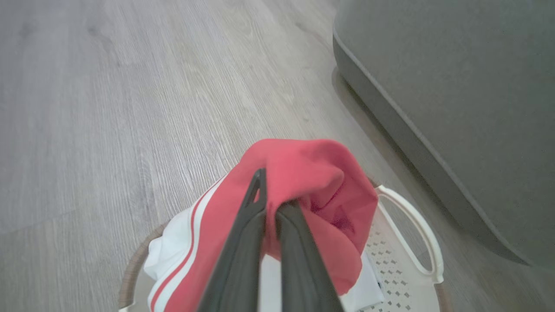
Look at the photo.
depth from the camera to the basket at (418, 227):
9 inches.
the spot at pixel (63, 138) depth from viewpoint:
15 inches.
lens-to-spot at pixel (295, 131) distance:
18 inches.
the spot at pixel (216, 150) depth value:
17 inches.
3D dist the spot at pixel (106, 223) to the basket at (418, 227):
18 inches.
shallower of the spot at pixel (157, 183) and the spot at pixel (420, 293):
The spot at pixel (420, 293).
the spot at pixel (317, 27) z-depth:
26 inches.
